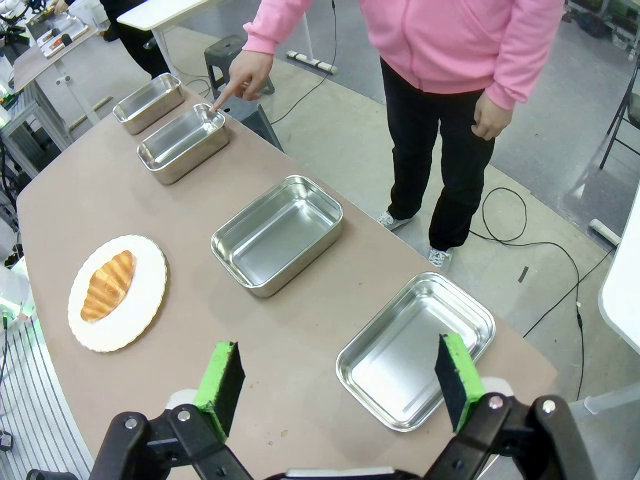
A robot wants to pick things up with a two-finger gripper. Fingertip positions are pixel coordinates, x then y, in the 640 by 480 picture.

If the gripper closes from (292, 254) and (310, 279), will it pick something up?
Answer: Yes

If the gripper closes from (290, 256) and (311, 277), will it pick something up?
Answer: Yes

